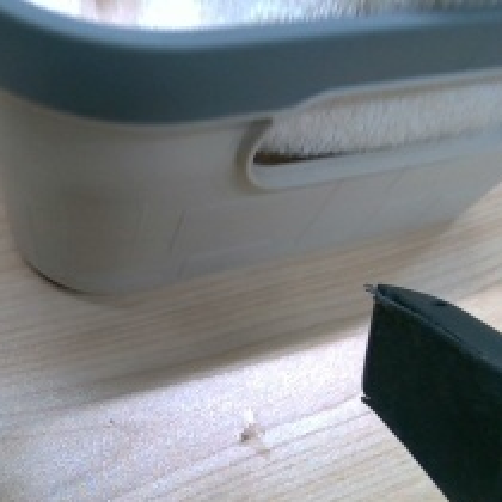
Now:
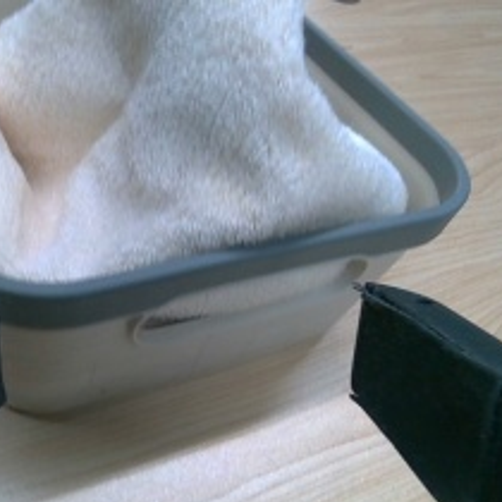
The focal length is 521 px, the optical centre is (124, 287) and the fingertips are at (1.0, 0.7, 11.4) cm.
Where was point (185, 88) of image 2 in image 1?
out of view
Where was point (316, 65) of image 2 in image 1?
out of view
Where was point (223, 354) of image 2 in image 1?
[336, 231]
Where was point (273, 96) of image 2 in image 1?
out of view
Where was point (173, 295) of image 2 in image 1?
[318, 88]
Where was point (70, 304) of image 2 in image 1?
[170, 72]
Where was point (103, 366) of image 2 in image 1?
[192, 223]
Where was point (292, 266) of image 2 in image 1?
[493, 64]
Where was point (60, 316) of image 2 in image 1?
[152, 97]
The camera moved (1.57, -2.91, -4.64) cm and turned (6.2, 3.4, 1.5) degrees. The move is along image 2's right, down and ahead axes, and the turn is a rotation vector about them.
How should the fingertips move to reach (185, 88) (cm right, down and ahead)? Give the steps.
Match in image 1: out of view, so can't triangulate
Depth by eye ≈ 13.8 cm
Right of the camera = (x − centre x) × depth / focal length = (185 − 124) × 13.8 / 521 = 1.6 cm
Down from the camera = (y − centre y) × depth / focal length = (88 − 287) × 13.8 / 521 = -5.3 cm
Offset = (right, down, depth) − fingertips = (1.6, -5.3, 13.8) − (1.0, 0.7, 11.4) = (0.6, -6.0, 2.4) cm
Between the fingers? no
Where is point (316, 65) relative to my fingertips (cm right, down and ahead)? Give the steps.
Match in image 1: out of view, so can't triangulate
Depth by eye ≈ 24.6 cm
Right of the camera = (x − centre x) × depth / focal length = (316 − 124) × 24.6 / 521 = 9.1 cm
Down from the camera = (y − centre y) × depth / focal length = (65 − 287) × 24.6 / 521 = -10.5 cm
Offset = (right, down, depth) − fingertips = (9.1, -10.5, 24.6) − (1.0, 0.7, 11.4) = (8.1, -11.2, 13.2) cm
Between the fingers? no
